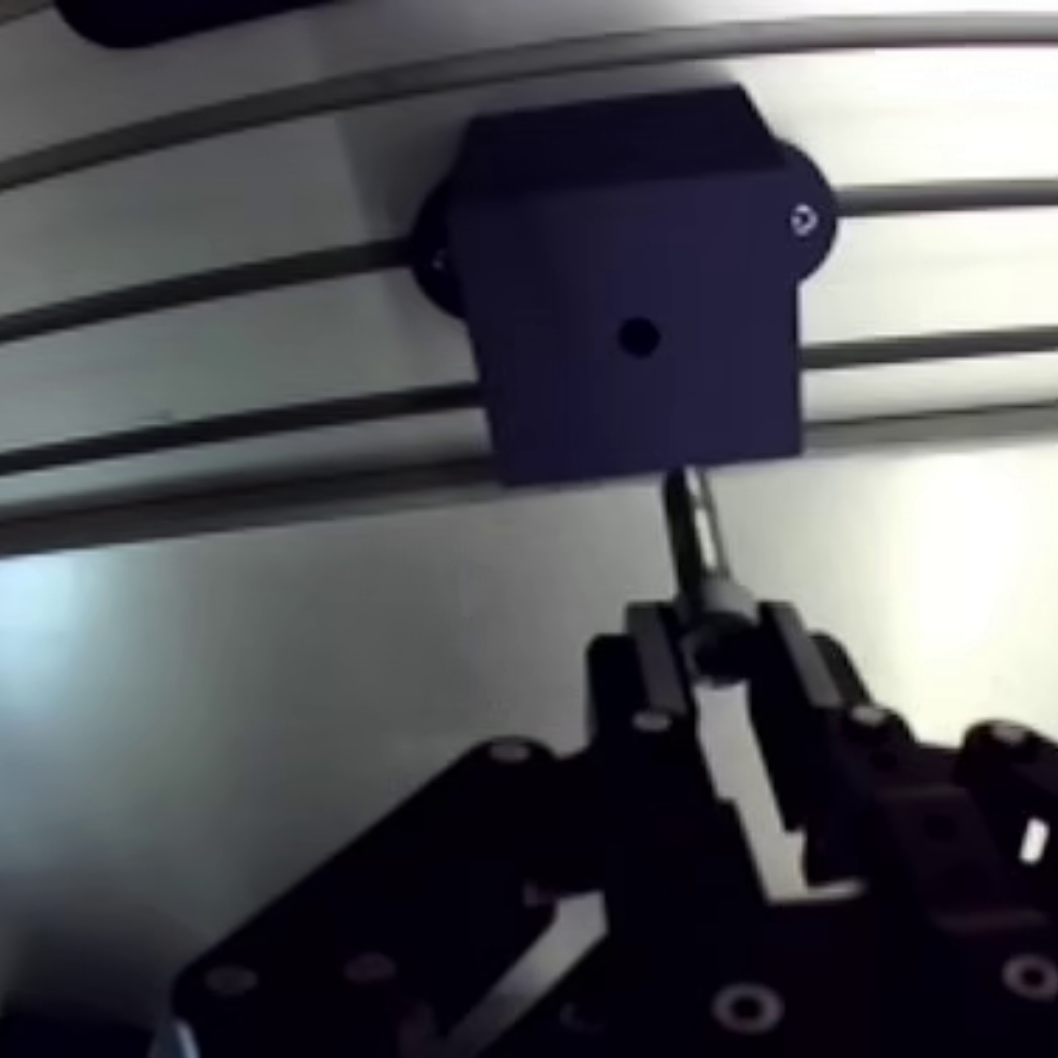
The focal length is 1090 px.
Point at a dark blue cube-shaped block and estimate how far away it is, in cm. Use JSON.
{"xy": [600, 251], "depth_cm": 22.6}
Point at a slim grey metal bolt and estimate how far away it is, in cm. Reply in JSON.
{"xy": [690, 544], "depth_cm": 18.7}
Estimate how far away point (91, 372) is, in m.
0.33
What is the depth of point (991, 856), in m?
0.10
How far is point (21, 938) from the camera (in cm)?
54.4
